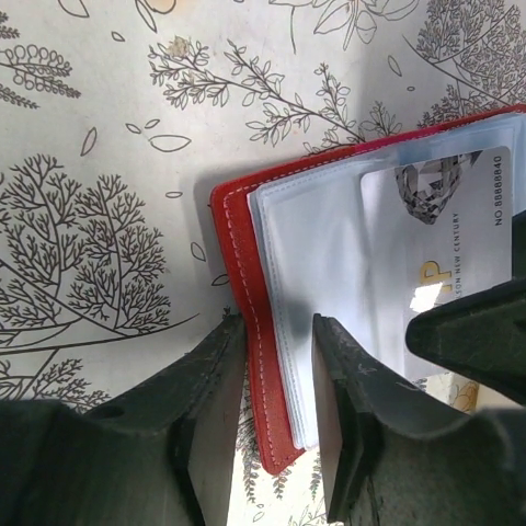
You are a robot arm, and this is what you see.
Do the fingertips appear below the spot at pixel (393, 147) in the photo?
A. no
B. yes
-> B.
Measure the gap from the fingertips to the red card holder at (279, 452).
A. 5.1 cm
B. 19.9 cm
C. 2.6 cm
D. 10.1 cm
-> A.
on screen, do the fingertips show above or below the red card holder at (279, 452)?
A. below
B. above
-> B.
